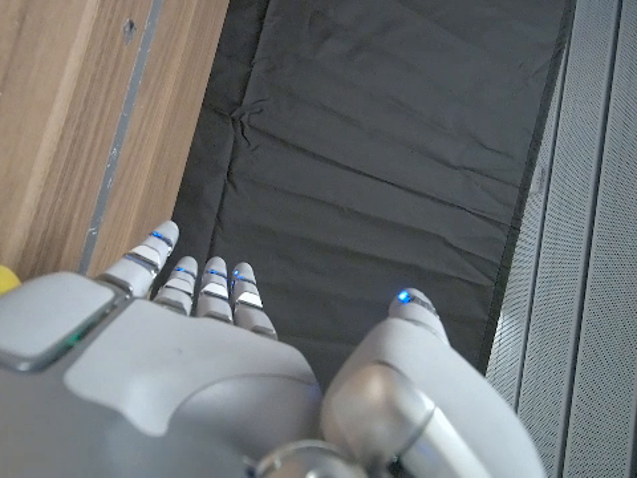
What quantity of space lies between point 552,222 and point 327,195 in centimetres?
140.5

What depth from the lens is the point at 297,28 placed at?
2.202 ft

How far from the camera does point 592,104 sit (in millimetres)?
1572

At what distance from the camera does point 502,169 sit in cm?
86.3

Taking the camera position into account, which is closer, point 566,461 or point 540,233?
point 566,461

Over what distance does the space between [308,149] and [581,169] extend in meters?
1.487

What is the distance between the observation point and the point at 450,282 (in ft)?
2.662

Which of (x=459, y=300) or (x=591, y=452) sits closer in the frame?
(x=459, y=300)

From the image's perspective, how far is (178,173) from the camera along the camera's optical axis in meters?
0.445

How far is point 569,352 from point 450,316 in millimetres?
933

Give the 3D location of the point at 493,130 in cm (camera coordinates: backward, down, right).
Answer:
(-85.6, -25.9, 44.2)

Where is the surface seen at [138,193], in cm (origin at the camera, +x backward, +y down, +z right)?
(-29.4, -4.6, -19.6)

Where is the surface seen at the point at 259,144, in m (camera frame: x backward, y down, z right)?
(-0.626, -0.189, -0.132)

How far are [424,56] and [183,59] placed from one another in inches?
25.72

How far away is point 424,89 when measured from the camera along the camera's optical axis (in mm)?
796

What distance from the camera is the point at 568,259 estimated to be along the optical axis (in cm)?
149.3

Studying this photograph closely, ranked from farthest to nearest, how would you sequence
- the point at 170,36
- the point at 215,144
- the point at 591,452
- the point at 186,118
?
the point at 591,452 → the point at 215,144 → the point at 186,118 → the point at 170,36

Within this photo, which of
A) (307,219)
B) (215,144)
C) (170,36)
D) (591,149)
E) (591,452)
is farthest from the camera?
(591,149)

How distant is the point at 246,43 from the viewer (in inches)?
24.54

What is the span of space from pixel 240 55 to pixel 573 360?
5.344ft

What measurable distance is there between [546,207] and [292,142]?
1520 millimetres

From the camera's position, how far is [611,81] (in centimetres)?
155.5

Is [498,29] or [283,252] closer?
[283,252]
